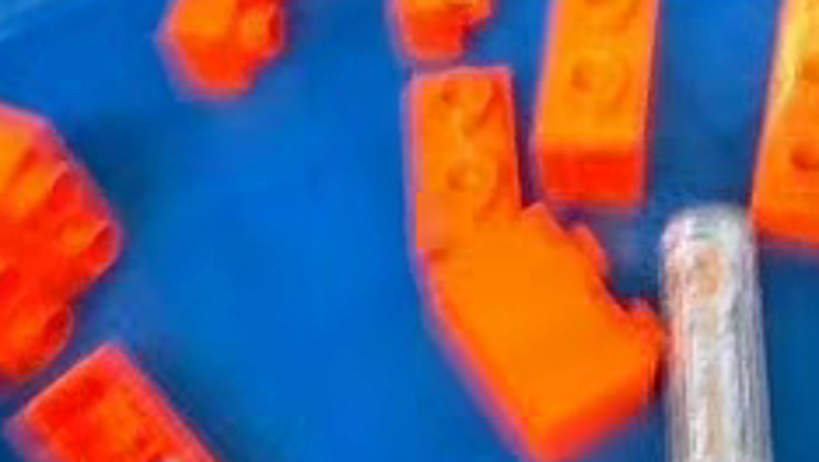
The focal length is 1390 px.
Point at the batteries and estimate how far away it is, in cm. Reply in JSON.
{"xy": [719, 372], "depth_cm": 19.2}
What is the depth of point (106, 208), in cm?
21.5
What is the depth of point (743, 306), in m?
0.20
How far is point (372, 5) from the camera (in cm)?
23.2
